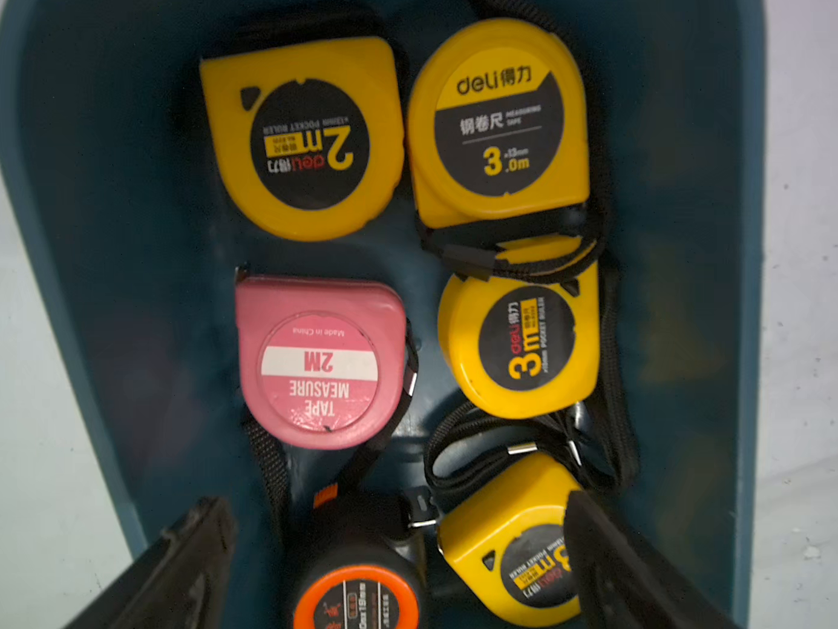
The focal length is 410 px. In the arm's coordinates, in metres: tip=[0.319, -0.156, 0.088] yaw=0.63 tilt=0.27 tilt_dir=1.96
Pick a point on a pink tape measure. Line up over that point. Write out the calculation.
Pink tape measure: at (319, 362)
Going straight down, the gripper lands at: (372, 398)
Offset right in the picture ≈ -0.018 m
Offset up in the picture ≈ 0.012 m
Picture right, in the arm's axes = (cos(yaw), sin(yaw)) = (cos(0.63), sin(0.63)) = (0.808, 0.589)
Picture up, in the arm's axes = (-sin(yaw), cos(yaw)) = (-0.589, 0.808)
Move = offset right * picture right + offset up * picture up = -0.018 * (0.808, 0.589) + 0.012 * (-0.589, 0.808) = (-0.022, -0.001) m
New position = tip + move = (0.319, -0.156) + (-0.022, -0.001) = (0.297, -0.157) m
Length of the move = sqrt((-0.022)^2 + (-0.001)^2) = 0.022 m
Lined up already (within 0.02 m)? 0.022 >= 0.02, so no
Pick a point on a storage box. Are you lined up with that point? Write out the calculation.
Storage box: at (80, 178)
Going straight down, the gripper lands at: (372, 398)
Offset right in the picture ≈ -0.071 m
Offset up in the picture ≈ 0.072 m
Picture right, in the arm's axes = (cos(yaw), sin(yaw)) = (cos(0.63), sin(0.63)) = (0.808, 0.589)
Picture up, in the arm's axes = (-sin(yaw), cos(yaw)) = (-0.589, 0.808)
Move = offset right * picture right + offset up * picture up = -0.071 * (0.808, 0.589) + 0.072 * (-0.589, 0.808) = (-0.100, 0.016) m
New position = tip + move = (0.319, -0.156) + (-0.100, 0.016) = (0.219, -0.140) m
Length of the move = sqrt((-0.100)^2 + 0.016^2) = 0.101 m
Lined up (within 0.02 m)? 0.101 >= 0.02, so no
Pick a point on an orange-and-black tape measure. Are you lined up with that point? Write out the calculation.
Orange-and-black tape measure: at (354, 598)
Going straight down, the gripper lands at: (372, 398)
Offset right in the picture ≈ -0.007 m
Offset up in the picture ≈ -0.063 m
Picture right, in the arm's axes = (cos(yaw), sin(yaw)) = (cos(0.63), sin(0.63)) = (0.808, 0.589)
Picture up, in the arm's axes = (-sin(yaw), cos(yaw)) = (-0.589, 0.808)
Move = offset right * picture right + offset up * picture up = -0.007 * (0.808, 0.589) + (-0.063) * (-0.589, 0.808) = (0.031, -0.055) m
New position = tip + move = (0.319, -0.156) + (0.031, -0.055) = (0.350, -0.211) m
Length of the move = sqrt(0.031^2 + (-0.055)^2) = 0.063 m
Lined up (within 0.02 m)? 0.063 >= 0.02, so no
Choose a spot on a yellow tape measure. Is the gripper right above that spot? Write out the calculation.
Yellow tape measure: at (517, 551)
Going straight down, the gripper lands at: (372, 398)
Offset right in the picture ≈ 0.052 m
Offset up in the picture ≈ -0.054 m
Picture right, in the arm's axes = (cos(yaw), sin(yaw)) = (cos(0.63), sin(0.63)) = (0.808, 0.589)
Picture up, in the arm's axes = (-sin(yaw), cos(yaw)) = (-0.589, 0.808)
Move = offset right * picture right + offset up * picture up = 0.052 * (0.808, 0.589) + (-0.054) * (-0.589, 0.808) = (0.074, -0.013) m
New position = tip + move = (0.319, -0.156) + (0.074, -0.013) = (0.393, -0.169) m
Length of the move = sqrt(0.074^2 + (-0.013)^2) = 0.075 m
Lined up (within 0.02 m)? 0.075 >= 0.02, so no
